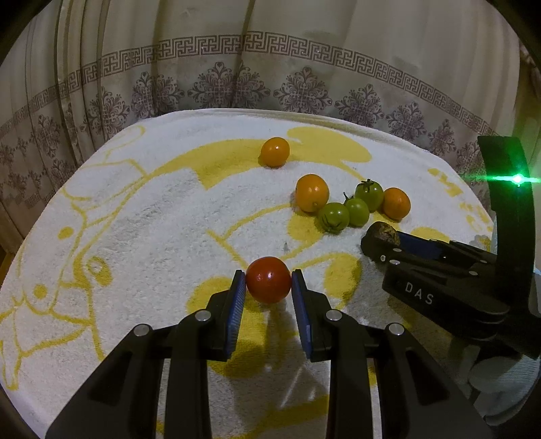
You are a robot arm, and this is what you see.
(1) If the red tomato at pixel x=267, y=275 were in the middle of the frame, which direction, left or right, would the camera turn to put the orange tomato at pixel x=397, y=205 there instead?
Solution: Right
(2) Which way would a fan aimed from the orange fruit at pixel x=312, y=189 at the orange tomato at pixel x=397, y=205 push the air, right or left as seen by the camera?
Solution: Right
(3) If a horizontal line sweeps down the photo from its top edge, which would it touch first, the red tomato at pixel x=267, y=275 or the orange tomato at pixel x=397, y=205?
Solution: The orange tomato
